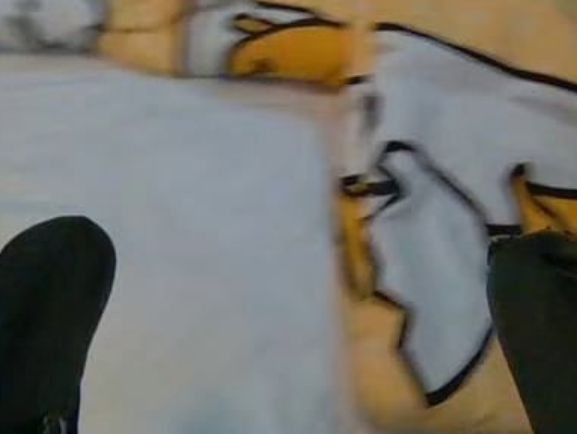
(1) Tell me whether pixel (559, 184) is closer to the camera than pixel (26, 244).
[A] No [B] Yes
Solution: [A]
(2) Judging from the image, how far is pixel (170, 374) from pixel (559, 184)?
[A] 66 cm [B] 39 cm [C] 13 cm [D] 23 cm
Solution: [D]
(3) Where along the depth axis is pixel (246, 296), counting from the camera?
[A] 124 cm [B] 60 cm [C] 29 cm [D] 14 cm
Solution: [C]
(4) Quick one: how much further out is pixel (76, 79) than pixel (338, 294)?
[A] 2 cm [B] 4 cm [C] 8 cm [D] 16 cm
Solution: [C]
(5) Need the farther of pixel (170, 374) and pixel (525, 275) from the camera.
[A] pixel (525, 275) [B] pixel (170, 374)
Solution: [B]
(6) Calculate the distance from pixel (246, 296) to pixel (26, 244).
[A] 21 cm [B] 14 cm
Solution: [A]
